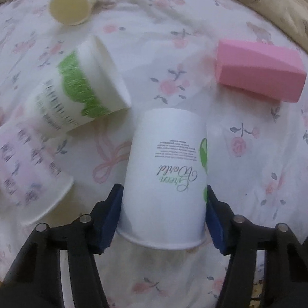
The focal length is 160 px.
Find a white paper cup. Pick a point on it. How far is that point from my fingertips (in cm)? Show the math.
Where the fingertips would meet: at (161, 189), depth ≈ 13.1 cm
White paper cup: at (168, 173), depth ≈ 8.7 cm
Forward = object depth − fingertip depth = 8.7 − 13.1 = -4.4 cm
Right of the fingertips ≈ 0.4 cm
Down from the fingertips ≈ -2.1 cm
Distance = √(forward² + right² + down²) = √((-4.4)² + 0.4² + (-2.1)²) = 4.9 cm
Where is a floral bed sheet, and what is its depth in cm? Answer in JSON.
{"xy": [251, 162], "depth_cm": 15.6}
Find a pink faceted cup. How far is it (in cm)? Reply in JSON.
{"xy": [259, 69], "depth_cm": 12.0}
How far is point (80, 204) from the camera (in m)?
0.14
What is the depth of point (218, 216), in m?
0.08
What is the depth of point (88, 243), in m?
0.06
